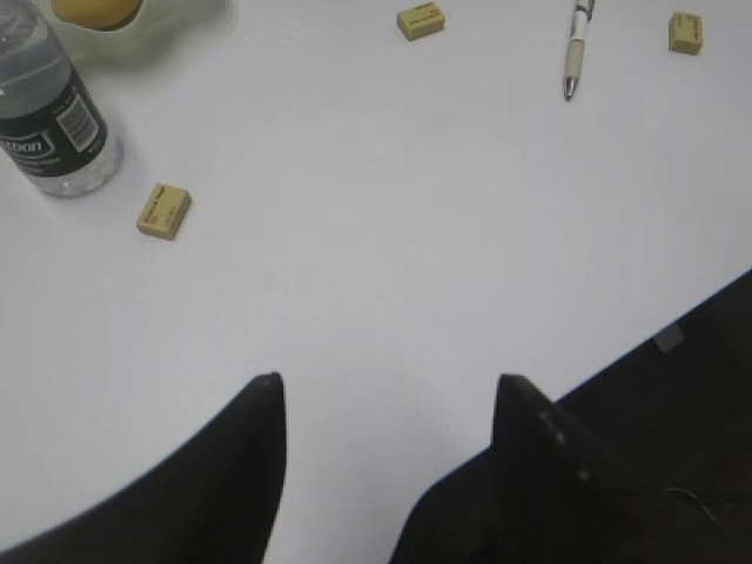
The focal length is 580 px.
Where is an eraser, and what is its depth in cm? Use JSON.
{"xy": [166, 212], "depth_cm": 36.0}
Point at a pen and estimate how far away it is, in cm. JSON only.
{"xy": [576, 48], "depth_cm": 44.6}
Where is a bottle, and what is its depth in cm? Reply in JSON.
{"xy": [47, 118], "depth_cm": 31.8}
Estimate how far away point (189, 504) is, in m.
0.073
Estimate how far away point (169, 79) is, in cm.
42.5
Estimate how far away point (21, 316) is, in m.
0.336
